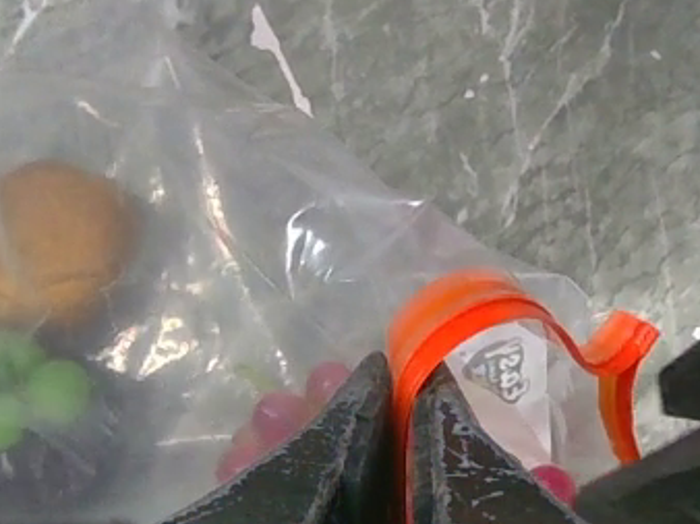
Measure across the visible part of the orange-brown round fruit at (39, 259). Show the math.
True span: about 6.5 cm
Edges: (7, 325), (84, 171)
Span in the image = sqrt((84 - 7)^2 + (325 - 171)^2) = 172 px
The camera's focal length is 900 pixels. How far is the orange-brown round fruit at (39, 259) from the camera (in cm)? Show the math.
Depth = focal length * true span / span in the image = 900 * 6.5 / 172 = 34.0 cm
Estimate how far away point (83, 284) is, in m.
0.341
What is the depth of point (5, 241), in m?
0.339
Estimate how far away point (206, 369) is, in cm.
34.3
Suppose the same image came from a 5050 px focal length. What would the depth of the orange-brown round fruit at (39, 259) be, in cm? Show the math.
Depth = focal length * true span / span in the image = 5050 * 6.5 / 172 = 190.8 cm
